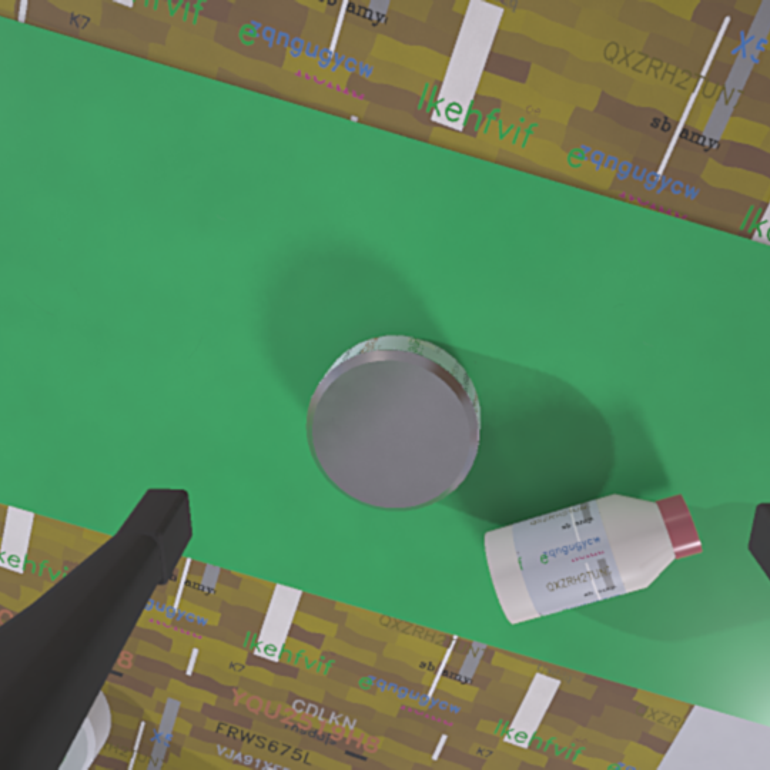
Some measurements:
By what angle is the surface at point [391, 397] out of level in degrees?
about 0 deg
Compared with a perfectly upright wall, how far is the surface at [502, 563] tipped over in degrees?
about 44 deg
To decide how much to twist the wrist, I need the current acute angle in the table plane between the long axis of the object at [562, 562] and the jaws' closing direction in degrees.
about 23 deg
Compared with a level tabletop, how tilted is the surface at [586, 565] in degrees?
about 17 deg
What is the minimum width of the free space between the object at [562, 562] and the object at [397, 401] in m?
about 0.033 meters
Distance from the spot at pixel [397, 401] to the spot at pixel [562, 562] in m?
about 0.112 meters
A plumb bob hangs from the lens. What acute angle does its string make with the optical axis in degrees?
about 20 deg
